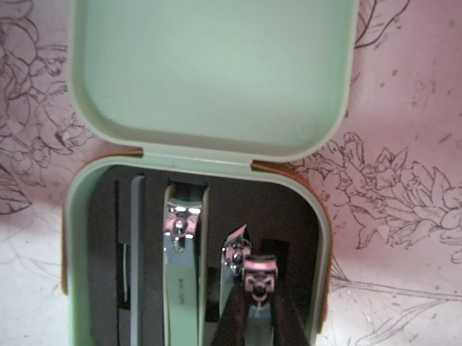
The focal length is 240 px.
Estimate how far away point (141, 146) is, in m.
0.09
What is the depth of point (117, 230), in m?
0.10
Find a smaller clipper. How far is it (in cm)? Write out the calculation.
Location: (236, 249)
Edges: (219, 296), (245, 225)
Size in the image = sqrt((245 - 219)^2 + (296 - 225)^2) = 76 px
Physical size ≈ 3.3 cm
Distance from the camera = focal length * physical size / size in the image = 240 * 3.3 / 76 = 10.4 cm
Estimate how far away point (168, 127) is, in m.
0.10
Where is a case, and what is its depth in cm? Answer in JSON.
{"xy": [212, 43], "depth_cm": 9.8}
